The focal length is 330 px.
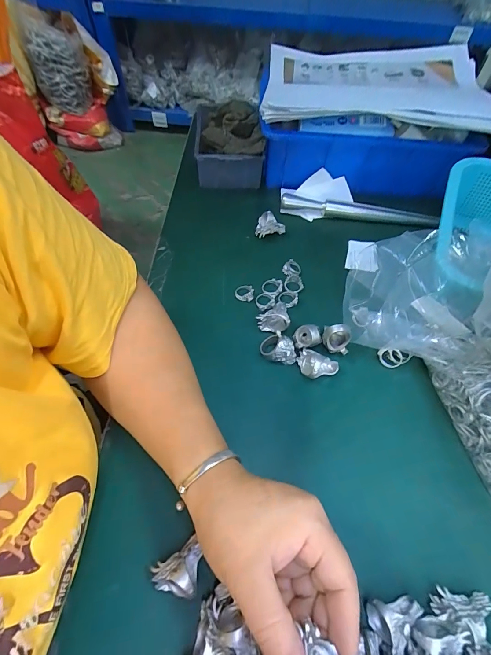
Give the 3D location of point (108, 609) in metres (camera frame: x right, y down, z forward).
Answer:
(-0.094, 0.194, 0.228)

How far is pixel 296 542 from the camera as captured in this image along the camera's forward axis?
184 mm

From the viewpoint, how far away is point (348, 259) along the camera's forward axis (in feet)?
1.36

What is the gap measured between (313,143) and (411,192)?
160mm

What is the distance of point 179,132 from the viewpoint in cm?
223.3

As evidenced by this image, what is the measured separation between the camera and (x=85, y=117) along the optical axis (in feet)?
7.00

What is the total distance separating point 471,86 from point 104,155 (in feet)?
7.75

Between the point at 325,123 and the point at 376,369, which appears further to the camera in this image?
the point at 325,123

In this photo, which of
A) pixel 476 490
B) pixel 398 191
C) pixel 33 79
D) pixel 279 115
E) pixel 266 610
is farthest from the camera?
pixel 33 79

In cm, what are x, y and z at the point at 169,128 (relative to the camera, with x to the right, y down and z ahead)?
(-54.0, -140.4, 233.9)

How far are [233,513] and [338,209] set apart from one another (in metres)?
0.39

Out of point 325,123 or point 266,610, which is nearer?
point 266,610

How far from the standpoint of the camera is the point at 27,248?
0.16m

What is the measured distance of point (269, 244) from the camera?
1.411 ft

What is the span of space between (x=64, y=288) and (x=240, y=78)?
2246 millimetres

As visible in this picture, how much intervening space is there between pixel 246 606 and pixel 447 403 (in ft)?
0.79

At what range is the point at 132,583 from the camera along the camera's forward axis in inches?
9.27

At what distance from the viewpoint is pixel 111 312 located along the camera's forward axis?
23.8 centimetres

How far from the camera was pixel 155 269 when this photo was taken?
1.323 ft

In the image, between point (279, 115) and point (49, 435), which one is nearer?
point (49, 435)

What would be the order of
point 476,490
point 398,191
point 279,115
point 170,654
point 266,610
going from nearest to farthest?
point 266,610 → point 170,654 → point 476,490 → point 279,115 → point 398,191

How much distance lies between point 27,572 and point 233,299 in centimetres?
27.9

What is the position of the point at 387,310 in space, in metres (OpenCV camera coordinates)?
(0.143, -0.017, 0.333)
